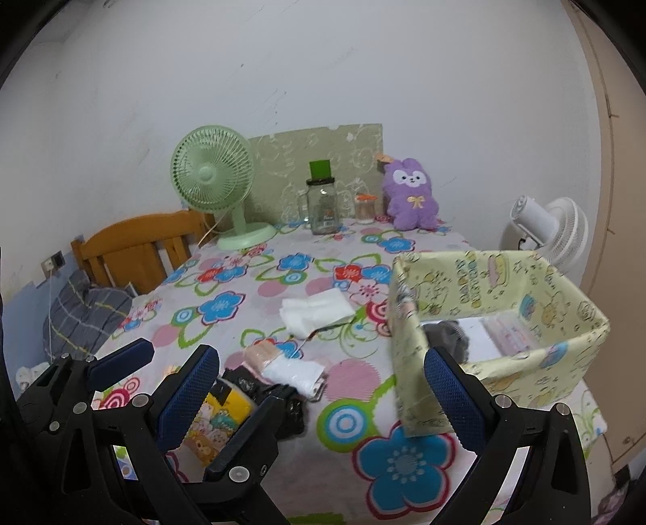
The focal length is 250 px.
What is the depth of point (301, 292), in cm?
39.3
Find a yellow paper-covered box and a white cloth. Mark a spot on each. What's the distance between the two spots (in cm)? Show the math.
Yellow paper-covered box: pixel (440, 285), depth ≈ 25.0 cm
White cloth: pixel (326, 309), depth ≈ 30.8 cm
Gap in the image plane ≈ 12.8 cm
Depth gap = 30.8 - 25.0 = 5.8 cm
Distance = √(gap in the image plane² + depth gap²) = √(12.8² + 5.8²) = 14.1 cm
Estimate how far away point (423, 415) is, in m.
0.139
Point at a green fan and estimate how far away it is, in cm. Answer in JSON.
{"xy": [212, 164], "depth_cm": 46.8}
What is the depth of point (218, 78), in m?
0.536
